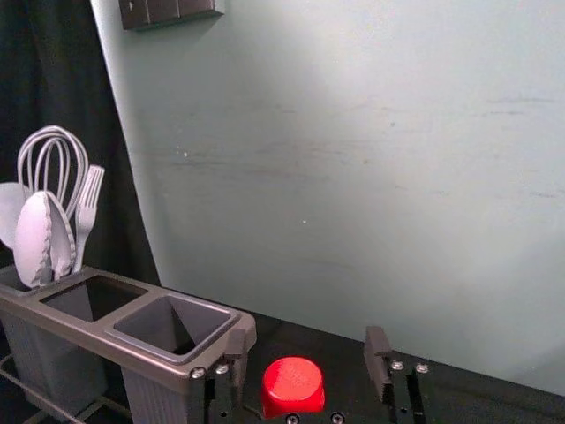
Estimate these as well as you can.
1. The surface at (122, 392) further away than the surface at (421, 330)?
No.
2. Checking: how far is the surface at (49, 177) from my camera right now?
0.81m.
3. Distance from camera to the surface at (161, 218): does it exceed 0.41m?
Yes.
4. What's the depth of the surface at (176, 232) in this frame?
0.96m.
